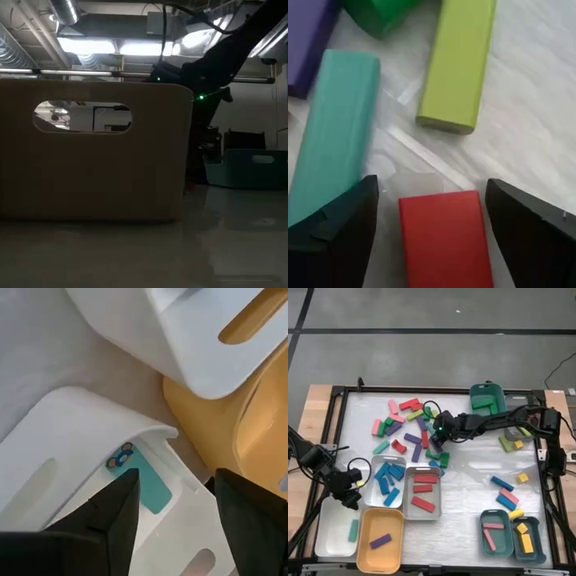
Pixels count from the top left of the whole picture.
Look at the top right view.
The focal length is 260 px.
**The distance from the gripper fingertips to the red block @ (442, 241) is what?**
Approx. 2.2 cm

